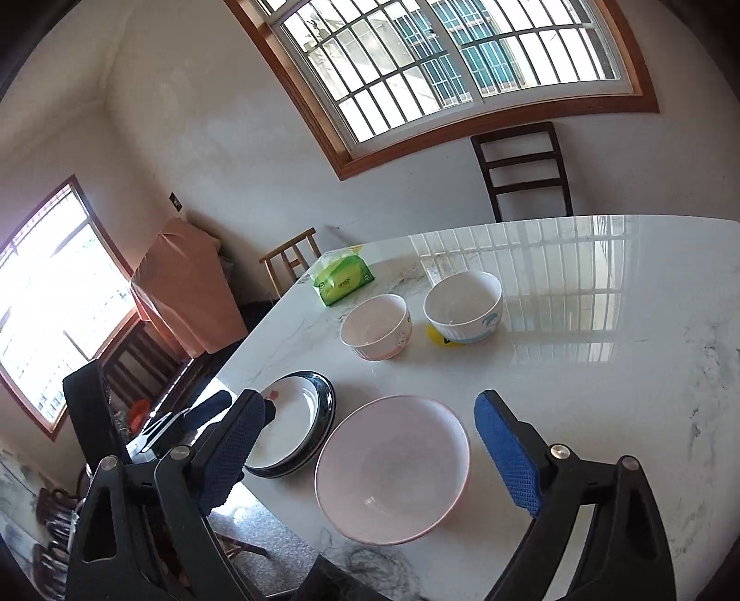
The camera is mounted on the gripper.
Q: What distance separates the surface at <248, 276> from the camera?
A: 236.5 cm
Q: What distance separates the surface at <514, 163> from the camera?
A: 85.2 cm
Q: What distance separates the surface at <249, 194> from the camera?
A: 165.8 cm
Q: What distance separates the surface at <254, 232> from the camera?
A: 191.1 cm
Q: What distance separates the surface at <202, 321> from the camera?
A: 198.9 cm
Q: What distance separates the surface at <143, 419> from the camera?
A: 176.5 cm
